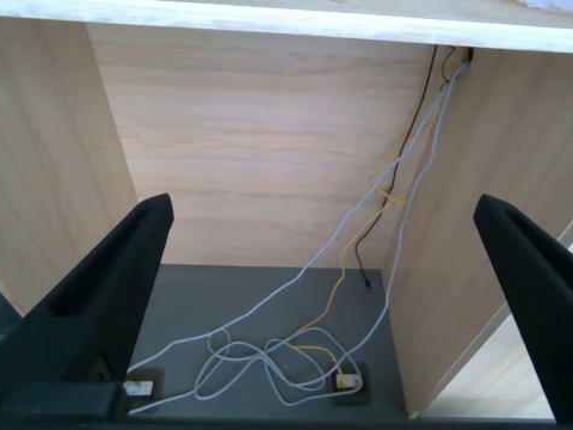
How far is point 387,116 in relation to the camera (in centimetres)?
92.0

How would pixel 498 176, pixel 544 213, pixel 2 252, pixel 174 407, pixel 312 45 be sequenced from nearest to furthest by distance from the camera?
1. pixel 544 213
2. pixel 2 252
3. pixel 498 176
4. pixel 312 45
5. pixel 174 407

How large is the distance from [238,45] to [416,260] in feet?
2.108

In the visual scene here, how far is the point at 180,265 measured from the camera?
4.240 feet

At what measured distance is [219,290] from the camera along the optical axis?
123.7 centimetres

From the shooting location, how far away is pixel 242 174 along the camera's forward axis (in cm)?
104.4

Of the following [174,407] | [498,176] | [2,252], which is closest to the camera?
[2,252]

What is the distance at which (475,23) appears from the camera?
1.023ft

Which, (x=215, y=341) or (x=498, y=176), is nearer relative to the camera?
(x=498, y=176)

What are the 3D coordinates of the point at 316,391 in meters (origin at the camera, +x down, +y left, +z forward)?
(0.466, -0.081, 1.057)

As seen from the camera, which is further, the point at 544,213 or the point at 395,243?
the point at 395,243

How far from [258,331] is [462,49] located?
2.826ft

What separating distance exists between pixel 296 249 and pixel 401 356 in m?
0.426

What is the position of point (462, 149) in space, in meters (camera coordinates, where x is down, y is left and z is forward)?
(-0.125, -0.345, 0.789)

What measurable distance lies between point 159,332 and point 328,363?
0.481 m

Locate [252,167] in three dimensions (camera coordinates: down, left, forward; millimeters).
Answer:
(-115, 84, 1028)

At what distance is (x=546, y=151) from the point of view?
558mm

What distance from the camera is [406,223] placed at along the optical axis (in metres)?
1.080

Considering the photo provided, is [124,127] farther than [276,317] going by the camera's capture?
No

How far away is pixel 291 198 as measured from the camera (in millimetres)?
1101

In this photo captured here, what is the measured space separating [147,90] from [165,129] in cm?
9.9

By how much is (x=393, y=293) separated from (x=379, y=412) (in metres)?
0.320

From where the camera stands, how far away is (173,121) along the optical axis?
0.936 meters
